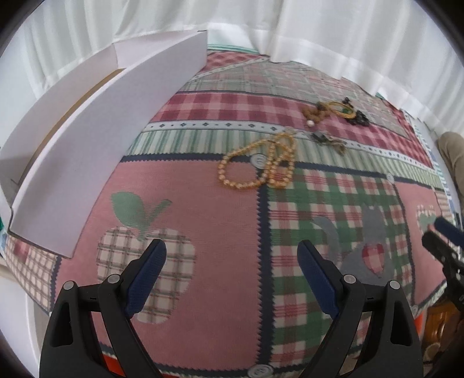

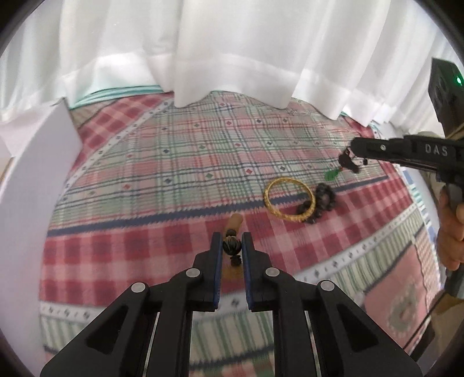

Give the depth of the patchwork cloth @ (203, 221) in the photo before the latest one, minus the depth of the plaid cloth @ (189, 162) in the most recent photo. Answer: -5.7 cm.
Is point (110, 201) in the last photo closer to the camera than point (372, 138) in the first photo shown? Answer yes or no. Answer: Yes.
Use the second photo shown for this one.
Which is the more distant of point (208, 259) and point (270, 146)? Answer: Point (270, 146).
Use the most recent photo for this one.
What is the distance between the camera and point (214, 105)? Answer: About 30.2 cm.
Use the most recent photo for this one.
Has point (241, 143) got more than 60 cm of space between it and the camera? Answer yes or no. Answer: No.
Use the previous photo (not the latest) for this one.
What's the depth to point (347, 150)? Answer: About 24.0 cm.
